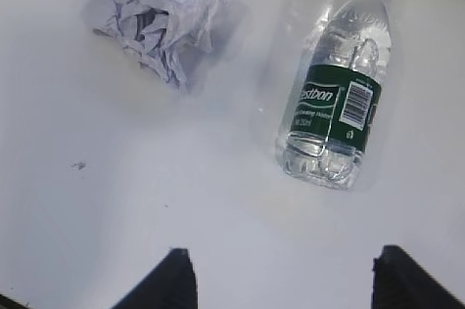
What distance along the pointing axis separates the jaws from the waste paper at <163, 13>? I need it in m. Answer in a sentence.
Projected onto the approach axis, the distance from the fingertips to the waste paper at <163, 13> comes to 0.231 m.
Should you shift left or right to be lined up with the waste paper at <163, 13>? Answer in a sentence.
The waste paper at <163, 13> is positioned to the gripper's left.
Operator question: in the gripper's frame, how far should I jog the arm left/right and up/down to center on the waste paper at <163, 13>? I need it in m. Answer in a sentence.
The alignment correction needed for the waste paper at <163, 13> in the gripper's frame is 0.073 m left and 0.031 m up.
